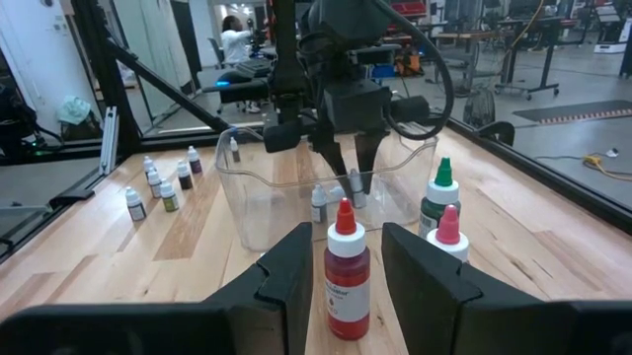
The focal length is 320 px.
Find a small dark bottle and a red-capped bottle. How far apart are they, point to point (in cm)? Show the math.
Small dark bottle: at (185, 178), depth ≈ 52.9 cm
Red-capped bottle: at (348, 254), depth ≈ 22.2 cm
Difference across the image ≈ 24.5 cm
Depth difference = 52.9 - 22.2 = 30.7 cm
Straight-line distance = √(difference across the image² + depth difference²) = √(24.5² + 30.7²) = 39.3 cm
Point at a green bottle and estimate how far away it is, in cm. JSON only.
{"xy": [441, 192], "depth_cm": 28.3}
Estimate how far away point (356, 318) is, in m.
0.250
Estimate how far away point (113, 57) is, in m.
0.623
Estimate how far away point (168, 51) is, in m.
4.035
